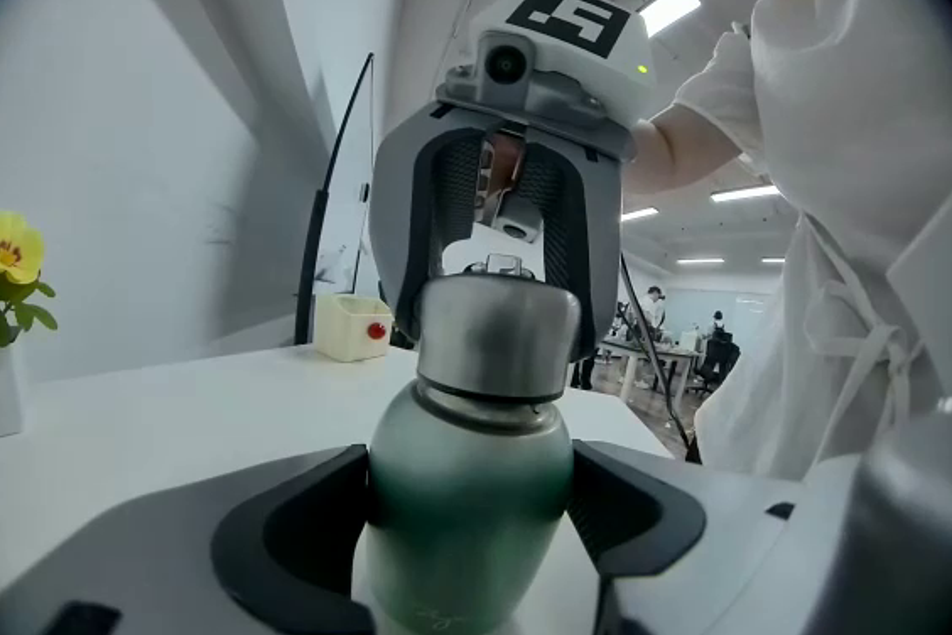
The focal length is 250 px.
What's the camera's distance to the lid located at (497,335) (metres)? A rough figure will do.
around 0.07 m

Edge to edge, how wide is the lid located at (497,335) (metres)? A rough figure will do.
around 0.05 m

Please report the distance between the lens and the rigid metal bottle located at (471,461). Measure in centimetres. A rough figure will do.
around 7 cm

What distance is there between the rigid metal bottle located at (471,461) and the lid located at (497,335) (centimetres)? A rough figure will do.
around 4 cm

